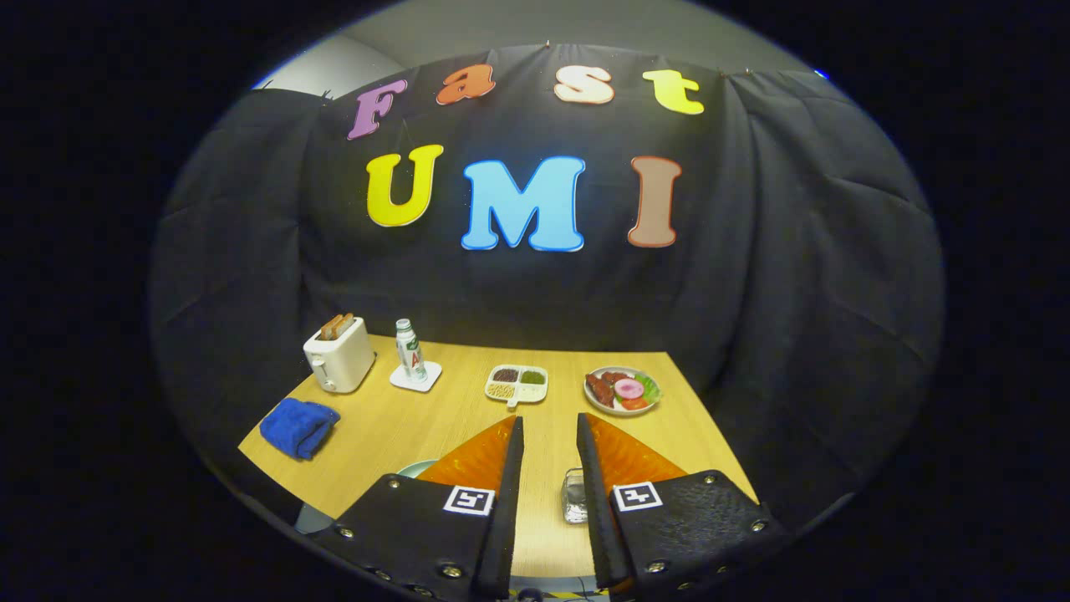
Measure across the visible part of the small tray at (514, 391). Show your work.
Real size ≈ 15.7 cm
Edges: (485, 386), (547, 386)
Size in pixels = 547 - 485 = 62 px
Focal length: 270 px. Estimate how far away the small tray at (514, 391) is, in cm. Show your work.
Distance = focal length × real size / size in pixels = 270 × 15.7 / 62 = 68.4 cm
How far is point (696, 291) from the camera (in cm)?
74.0
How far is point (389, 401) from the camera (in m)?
0.566
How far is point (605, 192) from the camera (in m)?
0.673
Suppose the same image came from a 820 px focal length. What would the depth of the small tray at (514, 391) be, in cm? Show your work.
Distance = focal length × real size / size in pixels = 820 × 15.7 / 62 = 207.6 cm
